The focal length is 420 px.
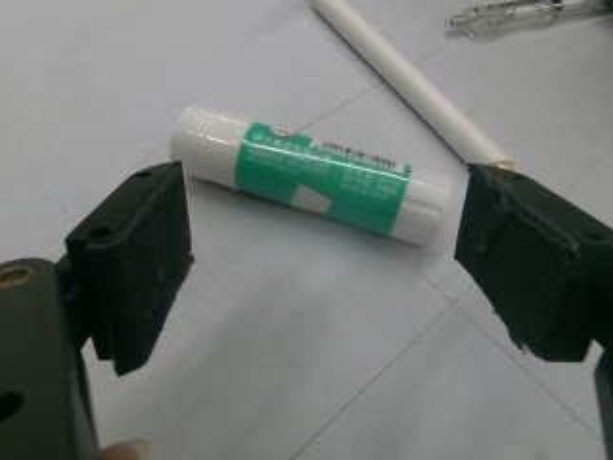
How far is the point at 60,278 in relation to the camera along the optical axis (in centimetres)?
7.3

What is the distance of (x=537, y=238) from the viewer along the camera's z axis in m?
0.08

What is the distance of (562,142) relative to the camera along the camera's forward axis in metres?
0.18

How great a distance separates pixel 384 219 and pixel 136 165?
0.10 m

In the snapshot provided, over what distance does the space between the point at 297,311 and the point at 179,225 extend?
0.169ft

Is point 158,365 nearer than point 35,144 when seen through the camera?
Yes

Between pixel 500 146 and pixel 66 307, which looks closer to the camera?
pixel 66 307

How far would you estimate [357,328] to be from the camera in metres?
0.13

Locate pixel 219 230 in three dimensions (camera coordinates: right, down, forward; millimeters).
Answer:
(-32, 0, 149)

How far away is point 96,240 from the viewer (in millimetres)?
73

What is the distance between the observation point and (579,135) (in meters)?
0.18

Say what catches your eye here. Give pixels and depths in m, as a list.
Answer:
- green-and-white glue stick [313,173]: 0.137 m

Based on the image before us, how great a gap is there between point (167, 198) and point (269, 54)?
13.6 centimetres

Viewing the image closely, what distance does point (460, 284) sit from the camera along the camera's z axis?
143mm

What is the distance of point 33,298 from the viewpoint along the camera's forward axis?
66 mm

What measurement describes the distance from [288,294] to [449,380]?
0.06 metres

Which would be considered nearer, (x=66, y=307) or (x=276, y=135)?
(x=66, y=307)

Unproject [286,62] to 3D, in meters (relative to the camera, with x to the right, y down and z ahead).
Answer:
(-0.010, -0.082, 0.202)
